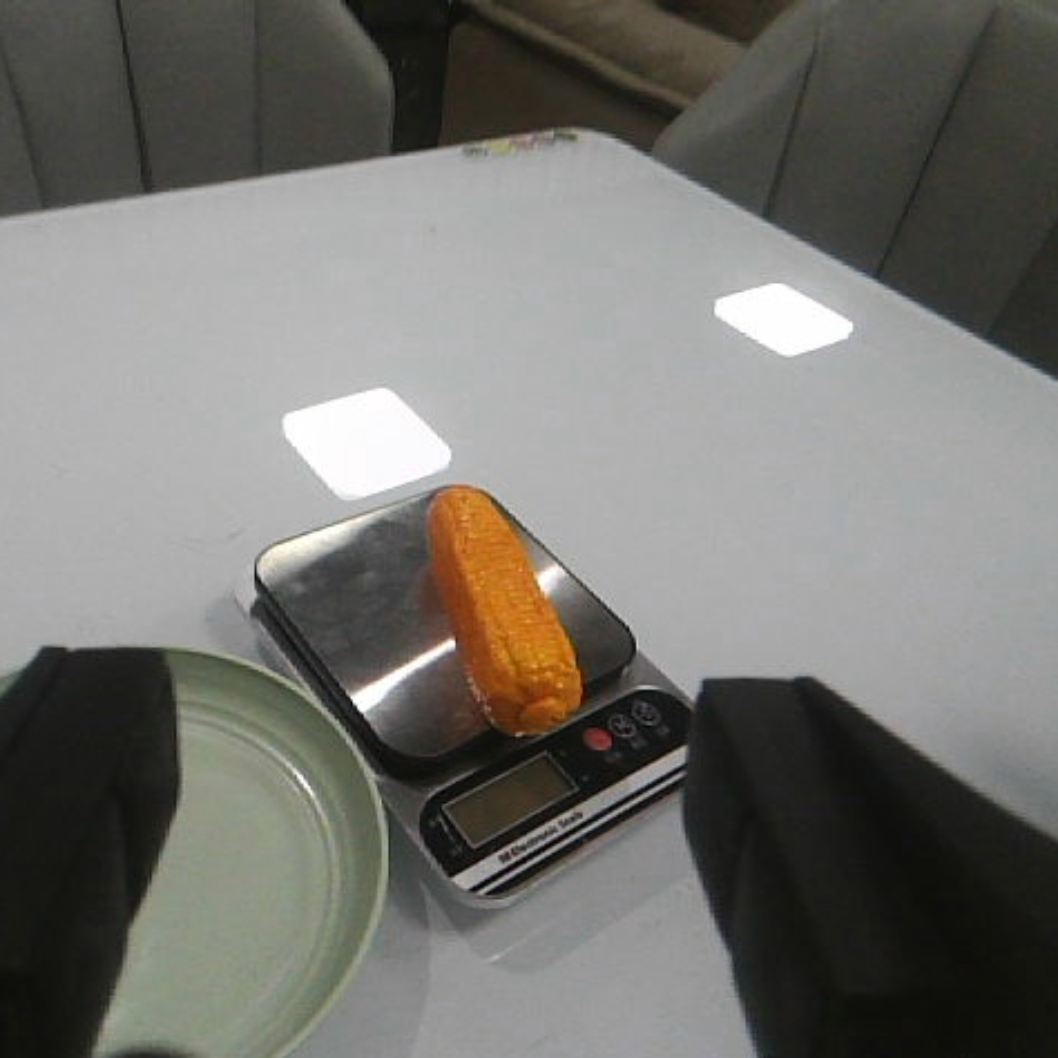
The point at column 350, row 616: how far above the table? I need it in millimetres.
Its height is 40 mm.

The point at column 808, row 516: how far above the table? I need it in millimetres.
It's 0 mm up.

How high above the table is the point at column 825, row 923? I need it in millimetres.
Its height is 315 mm.

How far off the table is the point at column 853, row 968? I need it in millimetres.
Its height is 316 mm.

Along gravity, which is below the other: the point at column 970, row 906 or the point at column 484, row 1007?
It's the point at column 484, row 1007.

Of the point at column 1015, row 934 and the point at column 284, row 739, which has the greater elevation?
The point at column 1015, row 934 is higher.

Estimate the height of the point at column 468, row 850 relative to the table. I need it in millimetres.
Its height is 24 mm.

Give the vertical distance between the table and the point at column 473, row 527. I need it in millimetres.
Its height is 77 mm.

